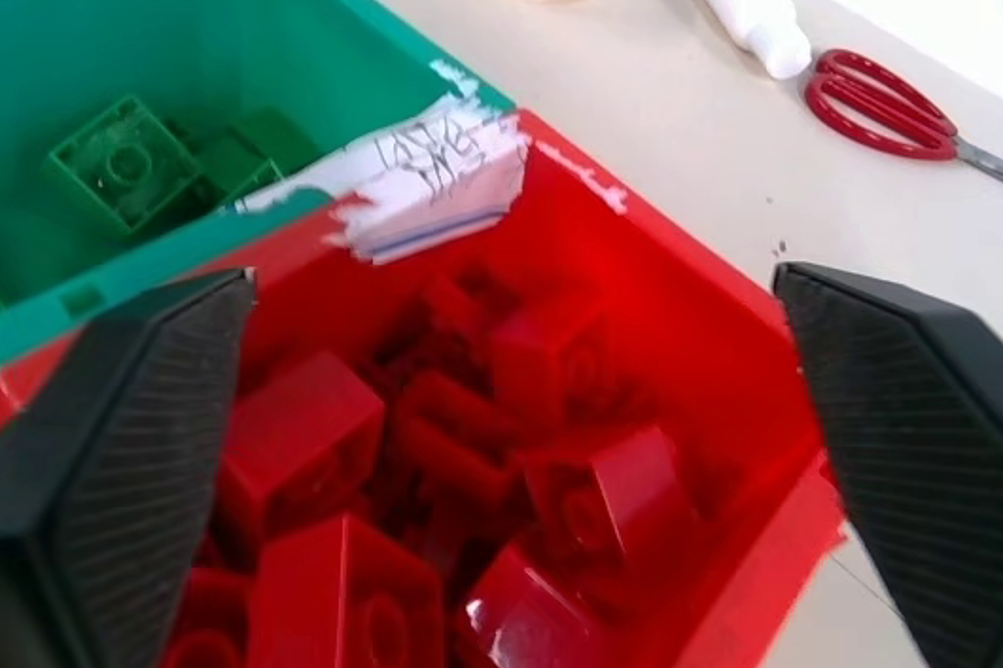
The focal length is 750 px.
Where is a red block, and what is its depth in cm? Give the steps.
Position in the image: (345, 608)
Opposite edges: (252, 601), (441, 601)
Apparent size = 441 - 252 = 189 px
Actual size ≈ 3.5 cm
Distance from the camera = focal length * actual size / apparent size = 750 * 3.5 / 189 = 13.9 cm
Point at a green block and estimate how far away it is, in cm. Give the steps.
Position in the image: (125, 169)
Opposite edges: (83, 127), (171, 215)
Apparent size = sqrt((171 - 83)^2 + (215 - 127)^2) = 124 px
Actual size ≈ 3.6 cm
Distance from the camera = focal length * actual size / apparent size = 750 * 3.6 / 124 = 21.8 cm
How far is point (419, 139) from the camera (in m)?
0.19
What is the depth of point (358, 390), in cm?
16.2
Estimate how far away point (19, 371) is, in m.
0.12
